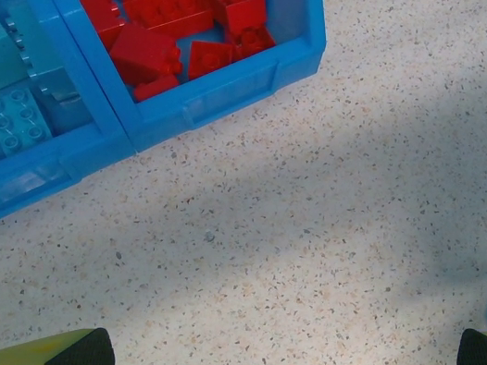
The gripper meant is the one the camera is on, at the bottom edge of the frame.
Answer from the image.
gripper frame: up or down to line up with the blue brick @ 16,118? Up.
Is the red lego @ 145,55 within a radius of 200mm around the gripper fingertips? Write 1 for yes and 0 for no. 0
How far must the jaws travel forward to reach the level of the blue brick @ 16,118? 180mm.
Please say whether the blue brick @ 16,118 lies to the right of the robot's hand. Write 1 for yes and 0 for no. 0
